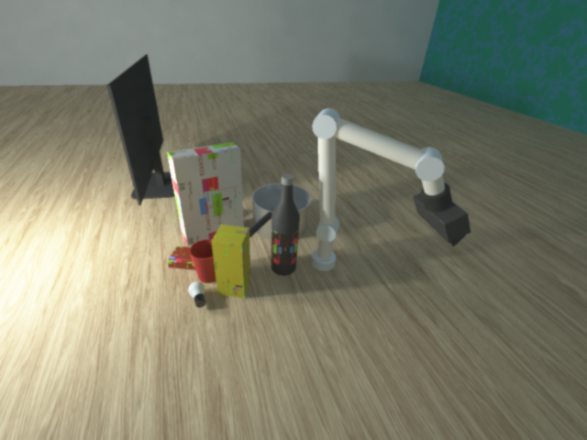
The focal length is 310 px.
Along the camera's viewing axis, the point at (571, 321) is 828 mm out.
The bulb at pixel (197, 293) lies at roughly 795 mm from the camera.
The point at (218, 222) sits 1014 mm from the camera.
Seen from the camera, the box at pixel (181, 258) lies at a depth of 908 mm.
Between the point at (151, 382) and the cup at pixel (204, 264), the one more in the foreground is the point at (151, 382).
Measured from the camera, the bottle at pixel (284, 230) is 820 mm away.
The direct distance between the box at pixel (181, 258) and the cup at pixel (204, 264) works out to 130 mm.
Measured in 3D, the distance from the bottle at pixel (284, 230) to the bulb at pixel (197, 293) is 273 mm.
